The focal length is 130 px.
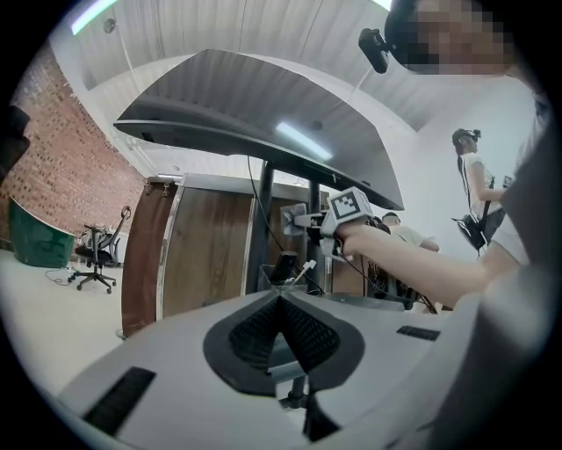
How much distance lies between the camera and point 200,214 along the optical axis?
0.565 meters

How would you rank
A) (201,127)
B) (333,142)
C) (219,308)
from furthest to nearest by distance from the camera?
(333,142)
(201,127)
(219,308)

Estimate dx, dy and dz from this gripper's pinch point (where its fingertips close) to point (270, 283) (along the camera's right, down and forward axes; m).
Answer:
(-0.028, 0.053, 0.111)

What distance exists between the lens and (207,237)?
546 millimetres

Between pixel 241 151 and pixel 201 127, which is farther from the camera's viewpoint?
pixel 241 151

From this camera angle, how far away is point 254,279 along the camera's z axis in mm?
371

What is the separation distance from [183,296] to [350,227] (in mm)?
675

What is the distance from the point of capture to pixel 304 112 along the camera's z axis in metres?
0.428

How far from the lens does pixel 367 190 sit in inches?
18.62

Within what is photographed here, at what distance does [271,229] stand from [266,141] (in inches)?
15.36

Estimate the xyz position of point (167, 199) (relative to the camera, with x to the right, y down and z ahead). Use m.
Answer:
(-0.617, -0.132, 0.581)

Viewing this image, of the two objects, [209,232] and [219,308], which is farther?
[209,232]

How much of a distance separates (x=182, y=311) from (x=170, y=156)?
4.107 meters

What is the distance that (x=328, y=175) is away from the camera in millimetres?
409

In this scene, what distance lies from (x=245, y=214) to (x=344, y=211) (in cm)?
46.4

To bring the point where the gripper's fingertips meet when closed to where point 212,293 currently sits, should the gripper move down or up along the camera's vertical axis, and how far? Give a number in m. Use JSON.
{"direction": "down", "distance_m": 0.247}

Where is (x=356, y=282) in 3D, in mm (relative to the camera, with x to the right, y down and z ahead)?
(415, 328, 640)

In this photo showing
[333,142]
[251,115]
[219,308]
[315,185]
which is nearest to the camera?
[219,308]

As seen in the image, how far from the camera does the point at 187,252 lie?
0.510m

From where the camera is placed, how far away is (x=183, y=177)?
0.593m

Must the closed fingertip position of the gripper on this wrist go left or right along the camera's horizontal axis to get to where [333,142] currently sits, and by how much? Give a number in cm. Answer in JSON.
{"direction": "right", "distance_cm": 19.1}

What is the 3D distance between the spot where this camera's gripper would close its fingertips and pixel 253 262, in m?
0.303

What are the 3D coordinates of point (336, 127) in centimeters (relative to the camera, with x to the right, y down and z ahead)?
(25.1, -43.7, 49.5)

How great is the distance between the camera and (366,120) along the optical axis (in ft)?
2.355

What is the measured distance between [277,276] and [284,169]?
32.0 cm

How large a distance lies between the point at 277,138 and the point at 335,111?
0.500 meters

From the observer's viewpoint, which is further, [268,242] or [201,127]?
[268,242]
